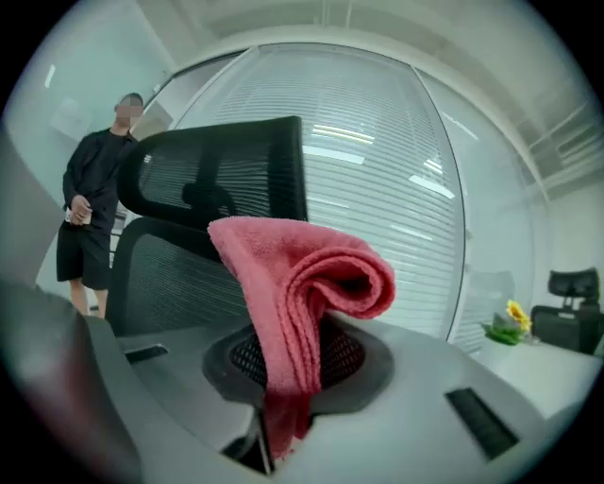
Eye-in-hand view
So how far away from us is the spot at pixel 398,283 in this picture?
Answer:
approx. 290 mm
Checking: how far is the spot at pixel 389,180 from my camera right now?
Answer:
approx. 333 mm
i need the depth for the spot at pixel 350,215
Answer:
approx. 324 mm
